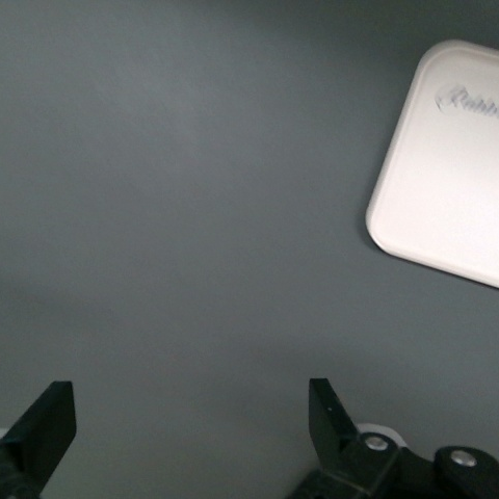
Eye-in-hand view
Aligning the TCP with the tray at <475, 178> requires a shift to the right.
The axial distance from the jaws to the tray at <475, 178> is 26.5 cm.
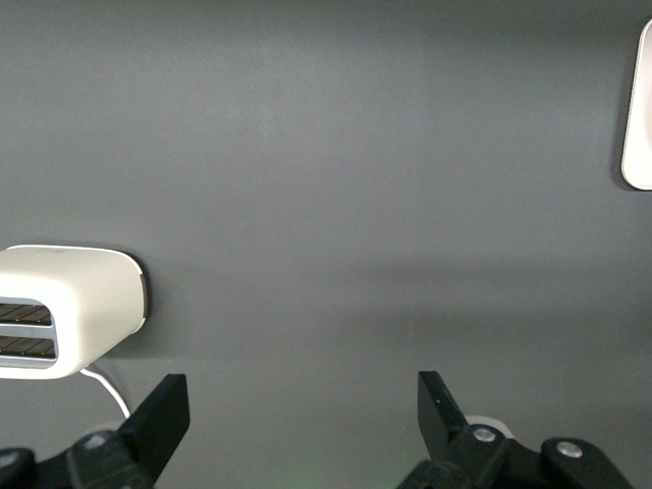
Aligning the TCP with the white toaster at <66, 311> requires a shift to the left.
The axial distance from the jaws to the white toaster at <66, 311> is 29.1 cm.
